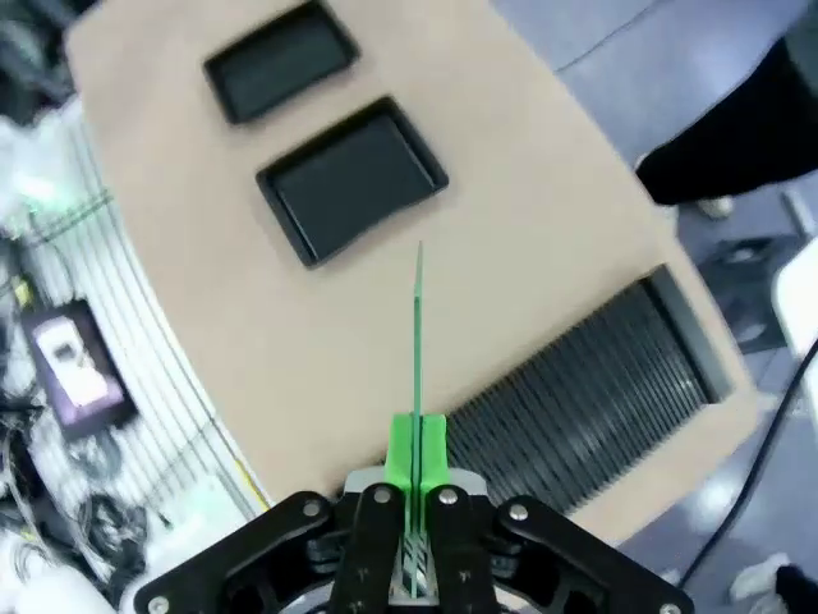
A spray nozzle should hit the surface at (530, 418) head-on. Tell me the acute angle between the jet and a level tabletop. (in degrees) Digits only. 89
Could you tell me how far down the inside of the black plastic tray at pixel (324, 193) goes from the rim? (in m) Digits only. 0.028
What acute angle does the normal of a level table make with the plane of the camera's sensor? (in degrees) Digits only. 85
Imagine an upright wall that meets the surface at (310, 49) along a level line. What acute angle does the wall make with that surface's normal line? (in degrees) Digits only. 0
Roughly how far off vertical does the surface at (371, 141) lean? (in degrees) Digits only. 88
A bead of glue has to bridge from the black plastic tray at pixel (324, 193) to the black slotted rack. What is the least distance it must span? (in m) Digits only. 0.212
